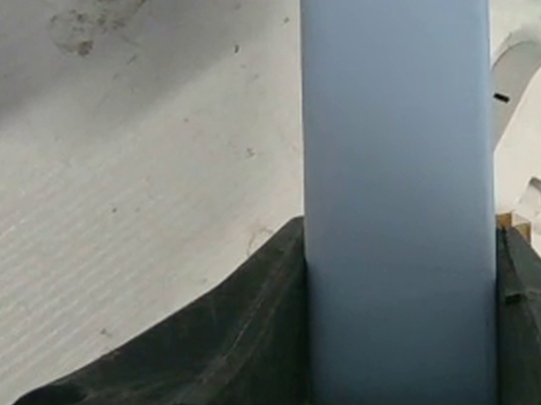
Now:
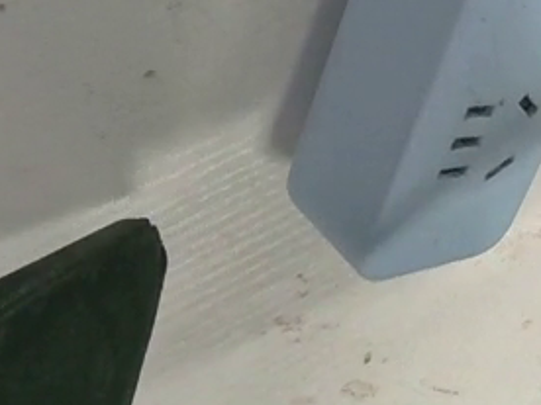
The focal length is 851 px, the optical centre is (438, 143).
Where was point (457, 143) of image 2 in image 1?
moved
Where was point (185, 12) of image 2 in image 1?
out of view
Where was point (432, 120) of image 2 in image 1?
moved
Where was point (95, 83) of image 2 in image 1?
out of view
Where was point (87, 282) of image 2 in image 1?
on the gripper
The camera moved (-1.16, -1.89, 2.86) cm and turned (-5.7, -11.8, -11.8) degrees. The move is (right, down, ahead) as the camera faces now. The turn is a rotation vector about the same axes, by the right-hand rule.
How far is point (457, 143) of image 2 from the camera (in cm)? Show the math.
Match in image 1: it moved, so can't triangulate
Estimated depth: about 15.3 cm
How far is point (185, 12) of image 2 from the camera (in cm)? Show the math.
Match in image 1: out of view, so can't triangulate
Estimated depth: about 14.9 cm
